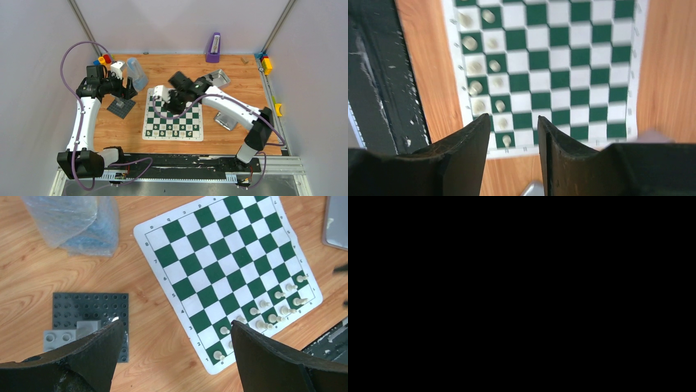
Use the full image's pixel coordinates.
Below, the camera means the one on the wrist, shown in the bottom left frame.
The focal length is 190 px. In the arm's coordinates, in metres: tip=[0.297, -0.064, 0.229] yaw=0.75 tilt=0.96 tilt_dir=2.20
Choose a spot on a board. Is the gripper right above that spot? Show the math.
Board: at (221, 261)
Spot straight below the gripper: (158, 317)
Gap right in the picture ~ 0.131 m
Gap up in the picture ~ 0.119 m
Picture right, in the arm's axes = (cos(yaw), sin(yaw)) = (cos(0.75), sin(0.75)) = (0.732, 0.682)
Picture up, in the arm's axes = (-sin(yaw), cos(yaw)) = (-0.682, 0.732)
Move = gap right * picture right + gap up * picture up = 0.131 * (0.732, 0.682) + 0.119 * (-0.682, 0.732) = (0.015, 0.176) m
Target = tip + move = (0.297, -0.064) + (0.015, 0.176) = (0.312, 0.112) m
Distance to move = sqrt(0.015**2 + 0.176**2) = 0.177 m
Lined up (within 0.02 m)? 0.177 >= 0.02, so no
